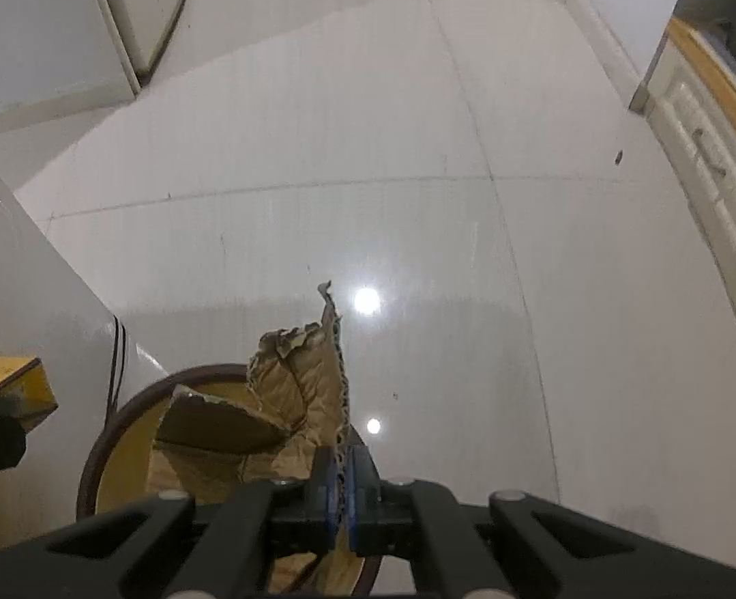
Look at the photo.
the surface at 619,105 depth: 38.2 inches
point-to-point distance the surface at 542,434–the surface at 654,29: 33.2 inches
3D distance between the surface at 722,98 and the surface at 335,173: 27.7 inches
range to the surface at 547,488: 24.0 inches
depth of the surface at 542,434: 25.3 inches
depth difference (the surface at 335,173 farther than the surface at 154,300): 4.6 inches
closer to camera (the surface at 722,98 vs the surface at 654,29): The surface at 722,98
